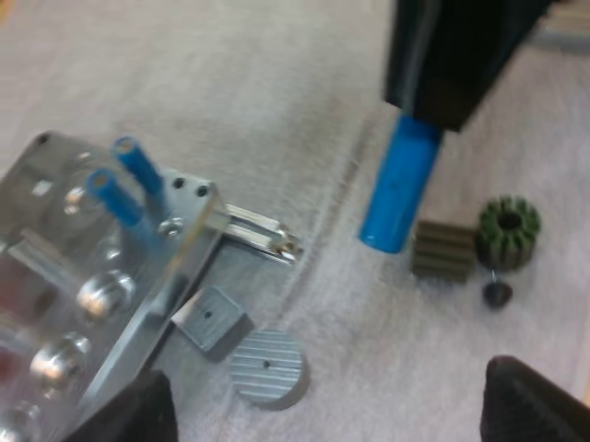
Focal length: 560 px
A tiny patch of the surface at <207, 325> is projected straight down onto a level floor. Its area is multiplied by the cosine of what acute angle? Approximately 1°.
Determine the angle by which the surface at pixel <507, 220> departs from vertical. Approximately 77°.
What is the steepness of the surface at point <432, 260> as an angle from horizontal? Approximately 55°.
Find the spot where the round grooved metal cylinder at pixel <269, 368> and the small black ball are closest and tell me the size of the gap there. Approximately 129 mm.
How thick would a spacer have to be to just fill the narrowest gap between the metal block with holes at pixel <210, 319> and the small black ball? Approximately 165 mm.
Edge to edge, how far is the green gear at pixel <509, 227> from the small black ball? Approximately 11 mm.
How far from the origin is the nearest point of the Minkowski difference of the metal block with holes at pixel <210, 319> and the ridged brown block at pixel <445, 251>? Approximately 121 mm.
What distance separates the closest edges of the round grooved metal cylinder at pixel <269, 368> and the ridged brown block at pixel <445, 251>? Approximately 96 mm.
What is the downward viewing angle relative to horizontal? Approximately 58°.
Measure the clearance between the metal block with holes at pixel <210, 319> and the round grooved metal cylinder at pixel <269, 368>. Approximately 13 mm.
